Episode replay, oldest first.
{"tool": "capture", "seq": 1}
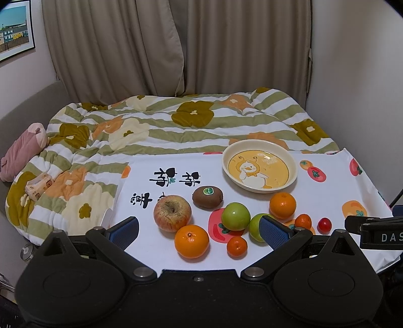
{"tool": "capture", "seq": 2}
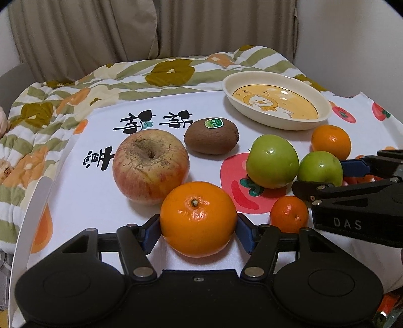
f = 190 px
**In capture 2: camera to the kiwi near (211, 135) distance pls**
208 millimetres

